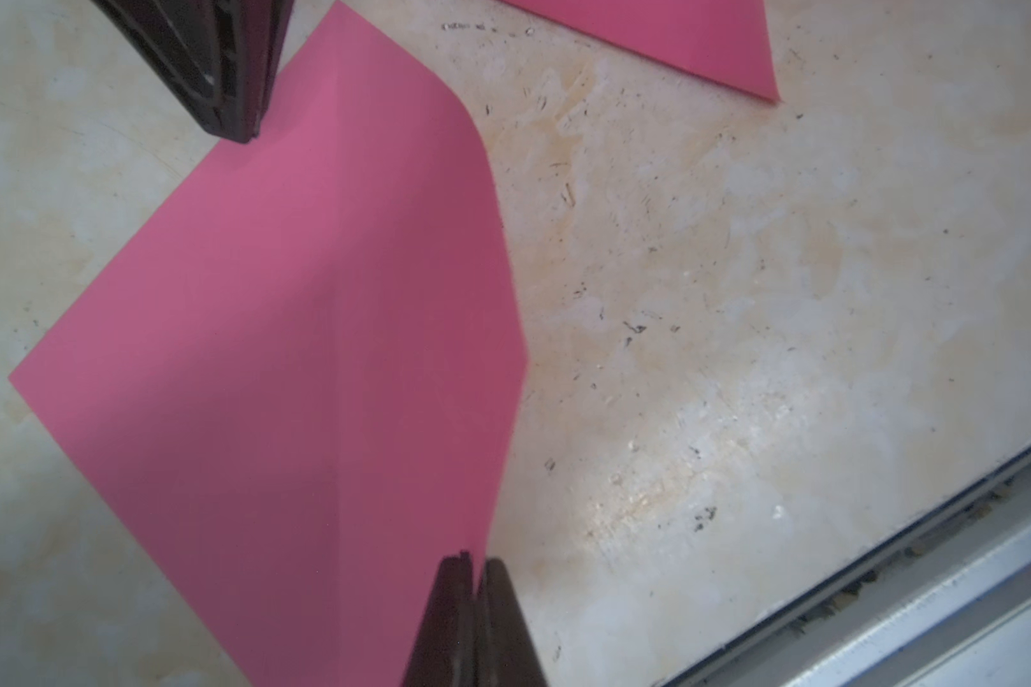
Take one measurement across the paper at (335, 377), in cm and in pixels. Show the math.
Real span ≈ 16.7 cm
Edges: (164, 573), (495, 196)
Span in pixels = √((495 - 164)² + (573 - 196)²) = 502 px
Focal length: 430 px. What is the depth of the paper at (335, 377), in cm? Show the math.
Depth = focal length · real span / span in pixels = 430 · 16.7 / 502 = 14.3 cm
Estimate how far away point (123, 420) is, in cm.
15.1
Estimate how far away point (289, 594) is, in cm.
14.3
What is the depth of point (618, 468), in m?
0.142
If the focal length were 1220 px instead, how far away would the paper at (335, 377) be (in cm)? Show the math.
Depth = focal length · real span / span in pixels = 1220 · 16.7 / 502 = 40.6 cm
